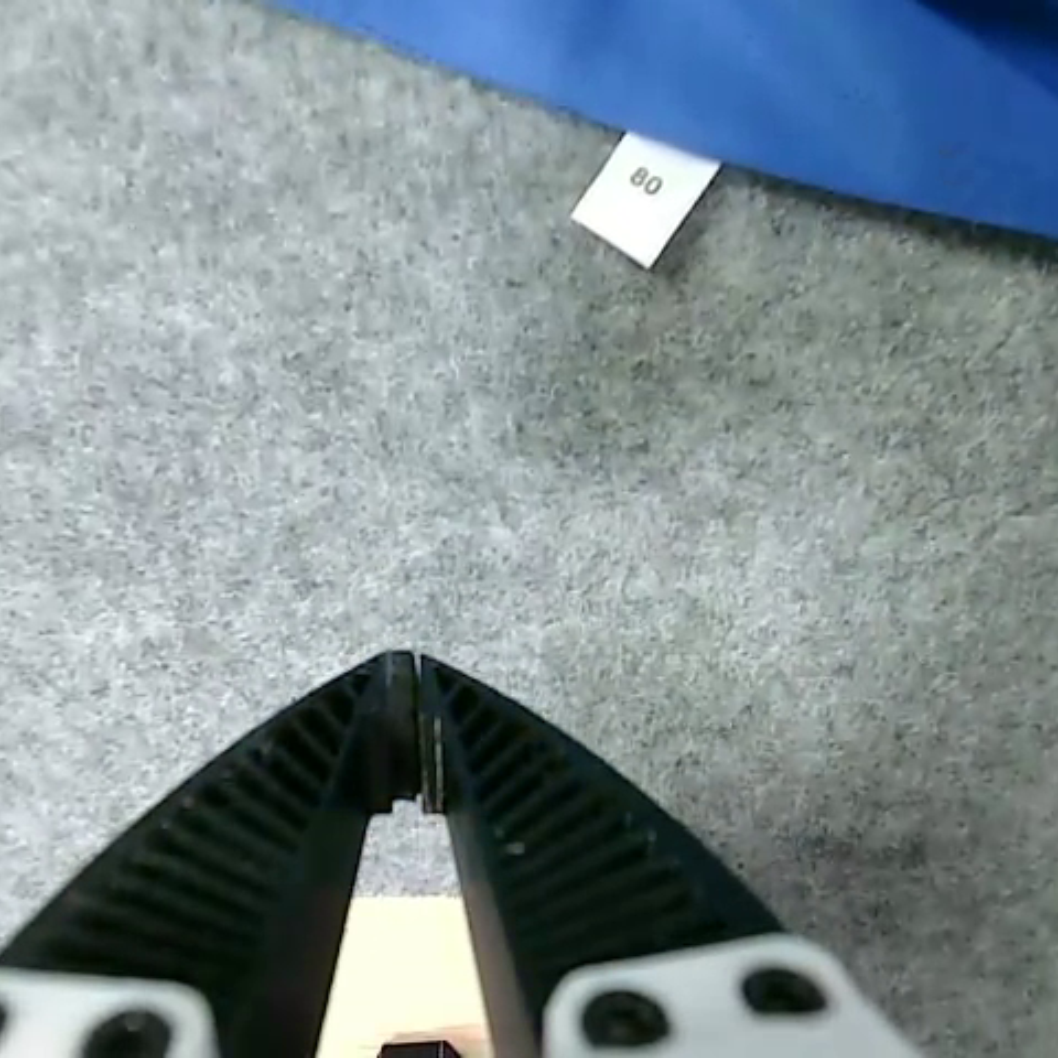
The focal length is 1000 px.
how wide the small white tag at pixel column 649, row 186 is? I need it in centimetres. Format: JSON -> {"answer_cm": 1.4}
